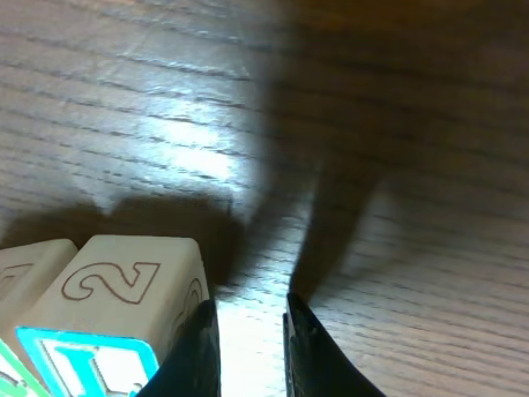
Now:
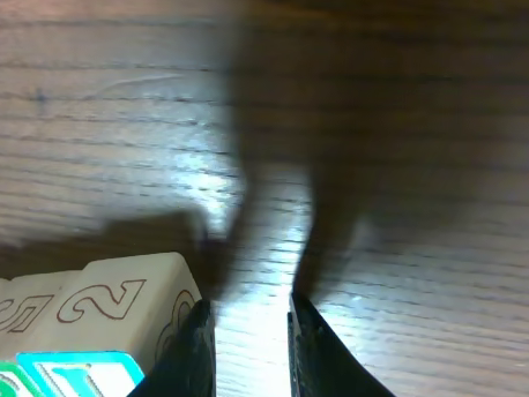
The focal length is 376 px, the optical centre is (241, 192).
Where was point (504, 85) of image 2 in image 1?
[287, 90]
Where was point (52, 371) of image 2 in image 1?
moved
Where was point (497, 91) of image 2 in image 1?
[282, 95]
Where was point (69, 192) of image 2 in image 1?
out of view
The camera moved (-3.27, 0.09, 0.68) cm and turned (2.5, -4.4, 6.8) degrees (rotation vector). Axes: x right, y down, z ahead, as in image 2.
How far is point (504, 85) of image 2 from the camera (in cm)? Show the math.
Same point in image 1: (287, 90)
Lens distortion: small
Without the rotation = (287, 90) rotated by (-2.5, 4.4, -6.8) degrees = (304, 100)
Parallax in x = 304 - 504 = -200 px
Pixels from centre = 304 - 241 = 63 px
Depth = (focal length * move right - pixels from centre * move ahead) / parallax = (376 * (-3.27) - 63 * 0.68) / (-200) = (-1229.52 - 42.84) / (-200) = -1272.36 / (-200) = 6.4 cm
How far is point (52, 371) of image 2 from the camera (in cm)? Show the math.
Same point in image 1: it moved, so can't triangulate
Estimated depth: about 8.1 cm
